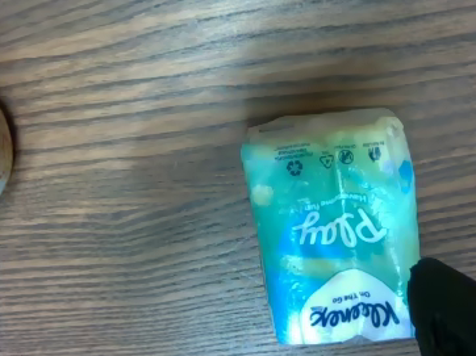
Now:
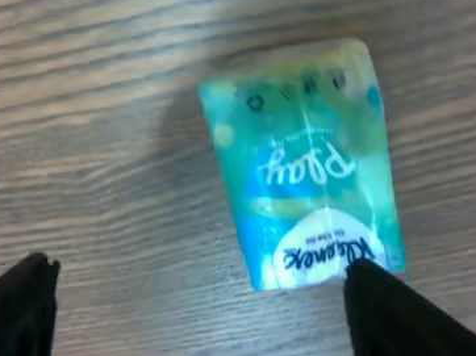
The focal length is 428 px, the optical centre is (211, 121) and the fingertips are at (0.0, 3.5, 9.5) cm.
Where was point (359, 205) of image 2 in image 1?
[386, 270]
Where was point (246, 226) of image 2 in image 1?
[276, 282]
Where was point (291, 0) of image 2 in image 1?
[329, 70]
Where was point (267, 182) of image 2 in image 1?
[300, 242]
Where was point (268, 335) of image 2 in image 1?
out of view
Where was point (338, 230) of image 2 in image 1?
[364, 292]
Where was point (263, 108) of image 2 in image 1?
[302, 173]
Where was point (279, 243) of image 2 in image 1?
[307, 301]
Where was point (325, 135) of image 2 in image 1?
[358, 202]
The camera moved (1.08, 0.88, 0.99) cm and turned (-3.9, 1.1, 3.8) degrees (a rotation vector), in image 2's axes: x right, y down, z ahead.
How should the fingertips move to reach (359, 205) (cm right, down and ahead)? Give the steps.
Match in image 1: (386, 270)
Lens distortion: small
Without the rotation = (386, 270) rotated by (3.9, -1.1, -3.8) degrees = (381, 226)
Parallax in x = 381 − 359 = 22 px
Pixels from centre = 381 − 211 = 170 px
Depth = (focal length × move right − pixels from centre × move ahead) / parallax = (428 × 1.08 − 170 × 0.99) / 22 = (462.24 − 168.3) / 22 = 293.94 / 22 = 13.4 cm
Right of the camera = (x − centre x) × depth / focal length = (359 − 211) × 13.4 / 428 = 4.6 cm
Down from the camera = (y − centre y) × depth / focal length = (205 − 121) × 13.4 / 428 = 2.6 cm
Offset = (right, down, depth) − fingertips = (4.6, 2.6, 13.4) − (0.0, 3.5, 9.5) = (4.6, -0.9, 3.9) cm
Between the fingers? no
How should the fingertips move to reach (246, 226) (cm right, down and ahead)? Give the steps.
Match in image 1: (276, 282)
Lens distortion: small
Without the rotation = (276, 282) rotated by (3.9, -1.1, -3.8) degrees = (276, 245)
Parallax in x = 276 − 246 = 30 px
Pixels from centre = 276 − 211 = 65 px
Depth = (focal length × move right − pixels from centre × move ahead) / parallax = (428 × 1.08 − 65 × 0.99) / 30 = (462.24 − 64.35) / 30 = 397.89 / 30 = 13.3 cm
Right of the camera = (x − centre x) × depth / focal length = (246 − 211) × 13.3 / 428 = 1.1 cm
Down from the camera = (y − centre y) × depth / focal length = (226 − 121) × 13.3 / 428 = 3.3 cm
Offset = (right, down, depth) − fingertips = (1.1, 3.3, 13.3) − (0.0, 3.5, 9.5) = (1.1, -0.2, 3.8) cm
Between the fingers? no
